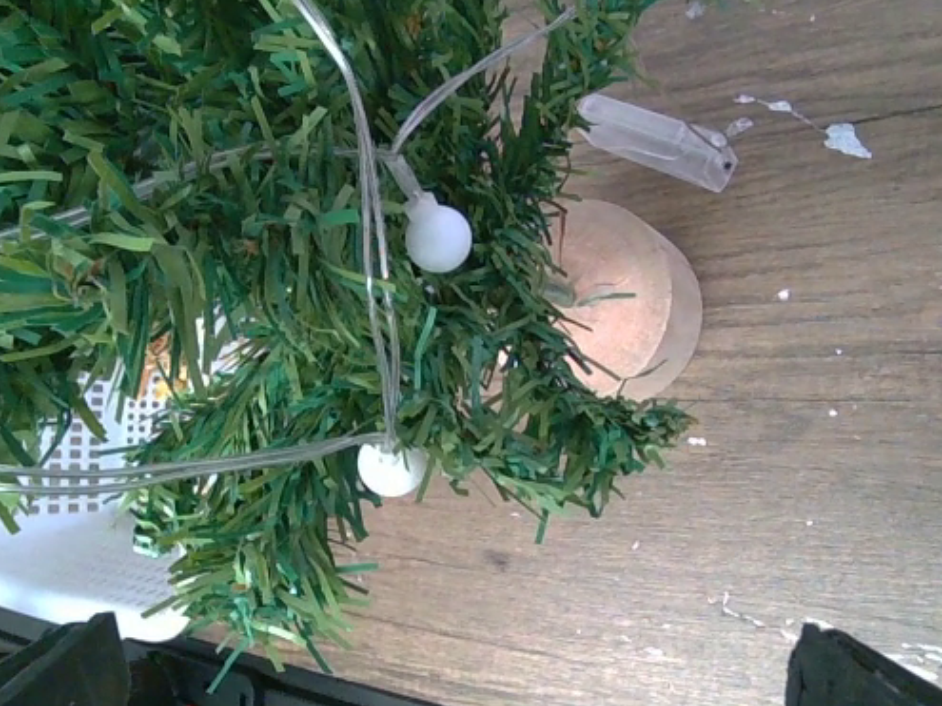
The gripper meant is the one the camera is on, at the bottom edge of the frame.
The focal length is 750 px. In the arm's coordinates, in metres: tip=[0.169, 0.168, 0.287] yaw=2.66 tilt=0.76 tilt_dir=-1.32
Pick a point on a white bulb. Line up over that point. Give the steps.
White bulb: pixel (440, 231)
Where the gripper would land: (821, 536)
Gap right in the picture ≈ -0.045 m
Gap up in the picture ≈ 0.081 m
Picture right, in the arm's axes = (cos(yaw), sin(yaw)) = (cos(2.66), sin(2.66)) = (-0.886, 0.463)
Picture up, in the arm's axes = (-sin(yaw), cos(yaw)) = (-0.463, -0.886)
Move = gap right × picture right + gap up × picture up = -0.045 × (-0.886, 0.463) + 0.081 × (-0.463, -0.886) = (0.002, -0.093) m
Target = tip + move = (0.169, 0.168) + (0.002, -0.093) = (0.171, 0.075) m
Distance to move = √(0.002² + (-0.093)²) = 0.093 m
Lined up before moving (within 0.02 m)? 0.093 ≥ 0.02, so no
